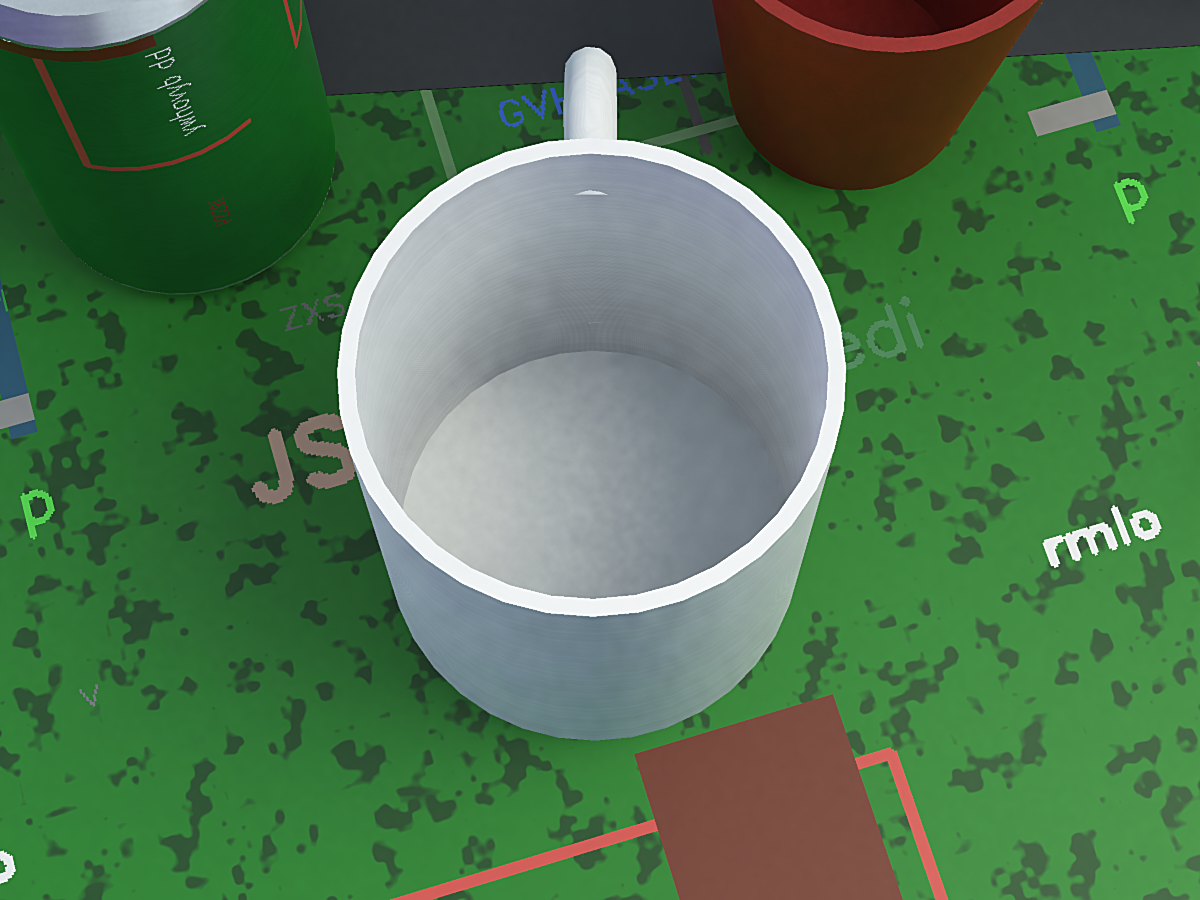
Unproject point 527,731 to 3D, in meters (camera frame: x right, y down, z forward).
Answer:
(-0.015, 0.058, 0.503)

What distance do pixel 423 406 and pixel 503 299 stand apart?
0.100ft

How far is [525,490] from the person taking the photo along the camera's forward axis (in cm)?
51.5

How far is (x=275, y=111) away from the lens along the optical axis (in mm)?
478

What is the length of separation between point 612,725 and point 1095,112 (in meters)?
0.179

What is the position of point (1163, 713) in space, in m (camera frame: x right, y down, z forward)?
(0.116, 0.054, 0.504)

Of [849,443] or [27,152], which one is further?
[849,443]

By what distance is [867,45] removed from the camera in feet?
1.490

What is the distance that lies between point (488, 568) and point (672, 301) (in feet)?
0.228

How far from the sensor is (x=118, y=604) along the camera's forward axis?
1.679ft

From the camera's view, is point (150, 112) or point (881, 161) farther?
point (881, 161)

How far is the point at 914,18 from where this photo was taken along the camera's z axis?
54.9cm

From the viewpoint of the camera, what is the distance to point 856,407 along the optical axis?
525mm

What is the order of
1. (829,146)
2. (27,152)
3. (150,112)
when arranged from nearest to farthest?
(150,112)
(27,152)
(829,146)

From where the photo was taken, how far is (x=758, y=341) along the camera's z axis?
47.4 centimetres

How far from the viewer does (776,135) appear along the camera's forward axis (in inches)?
20.53

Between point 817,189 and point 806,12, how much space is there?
4.2 centimetres
